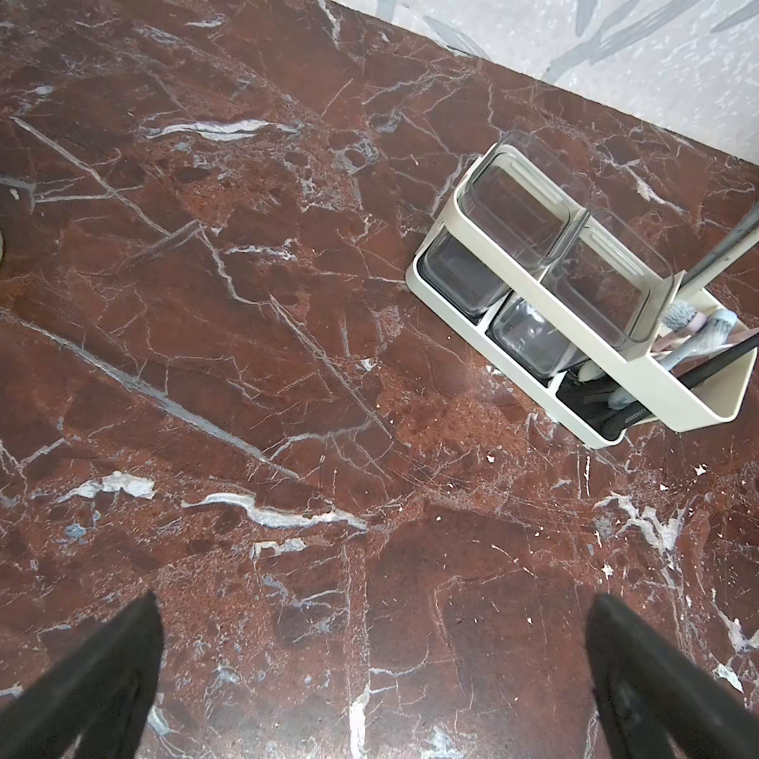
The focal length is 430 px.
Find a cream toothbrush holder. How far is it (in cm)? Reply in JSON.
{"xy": [685, 409], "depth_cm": 27.8}
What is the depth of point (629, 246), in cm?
45.6
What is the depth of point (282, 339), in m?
0.33
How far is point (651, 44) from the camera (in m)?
0.47
